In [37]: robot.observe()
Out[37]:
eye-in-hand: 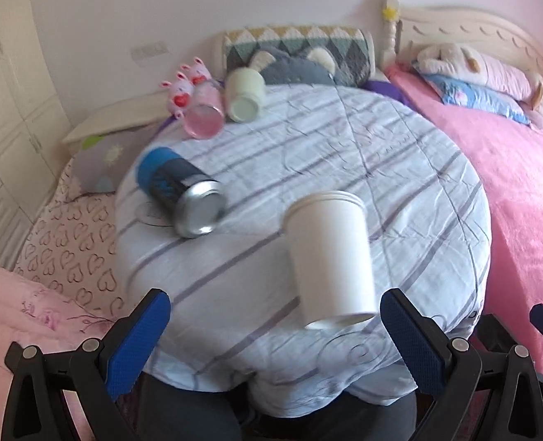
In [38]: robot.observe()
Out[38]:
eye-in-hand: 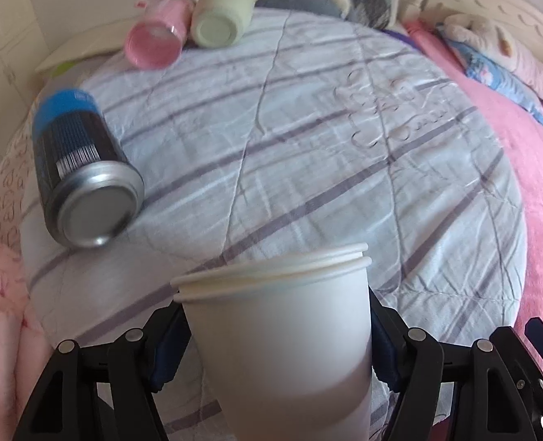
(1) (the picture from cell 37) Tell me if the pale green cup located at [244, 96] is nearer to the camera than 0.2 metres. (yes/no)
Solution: No
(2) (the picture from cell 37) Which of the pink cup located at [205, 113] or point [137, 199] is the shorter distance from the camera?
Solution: Point [137, 199]
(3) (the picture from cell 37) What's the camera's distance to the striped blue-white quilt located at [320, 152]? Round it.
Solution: Roughly 0.35 metres
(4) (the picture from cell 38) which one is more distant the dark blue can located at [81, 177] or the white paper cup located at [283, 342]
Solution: The dark blue can
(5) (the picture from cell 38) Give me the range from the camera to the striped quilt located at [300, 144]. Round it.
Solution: Roughly 0.18 metres
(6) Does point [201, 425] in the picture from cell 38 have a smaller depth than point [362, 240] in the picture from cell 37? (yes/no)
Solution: Yes
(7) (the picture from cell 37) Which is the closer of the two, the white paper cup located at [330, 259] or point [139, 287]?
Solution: The white paper cup located at [330, 259]
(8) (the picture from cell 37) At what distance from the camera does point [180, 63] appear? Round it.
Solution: Roughly 1.20 metres
